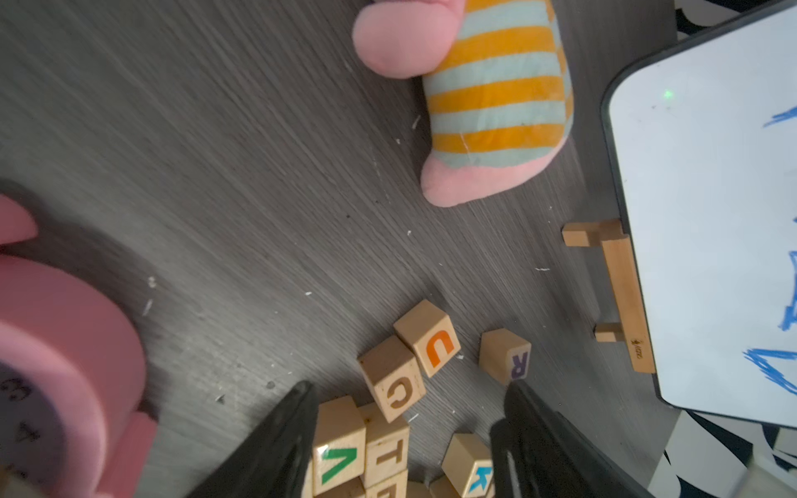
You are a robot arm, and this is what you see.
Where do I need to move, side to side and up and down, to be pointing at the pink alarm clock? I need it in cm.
10.7 centimeters to the left and 0.6 centimeters down
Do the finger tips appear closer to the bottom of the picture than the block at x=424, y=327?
yep
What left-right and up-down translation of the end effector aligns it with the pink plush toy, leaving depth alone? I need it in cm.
3.4 centimeters to the right and 10.1 centimeters up
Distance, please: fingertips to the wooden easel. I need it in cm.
23.0 centimeters
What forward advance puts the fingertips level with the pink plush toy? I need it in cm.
7.6 centimeters
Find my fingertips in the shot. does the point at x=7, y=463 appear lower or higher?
lower
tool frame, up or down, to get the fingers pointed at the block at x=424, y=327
down
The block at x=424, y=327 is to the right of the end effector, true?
yep
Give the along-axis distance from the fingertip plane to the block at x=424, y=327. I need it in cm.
7.2 centimeters
